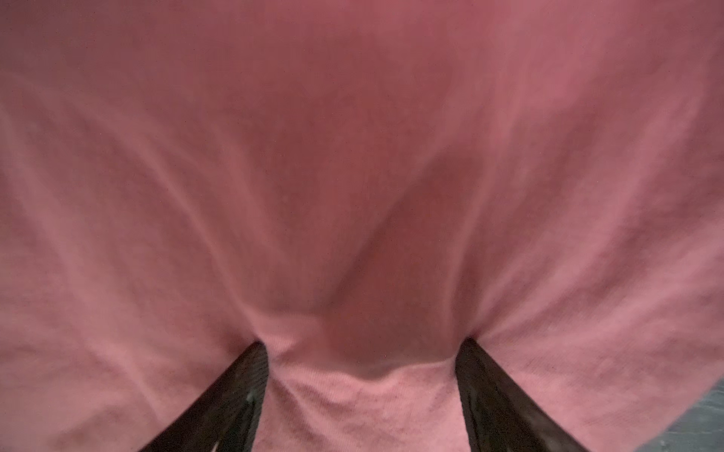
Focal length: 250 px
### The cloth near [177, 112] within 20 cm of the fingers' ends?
Yes.

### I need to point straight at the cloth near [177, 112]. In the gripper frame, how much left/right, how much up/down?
Left 5.1 cm; up 8.0 cm.

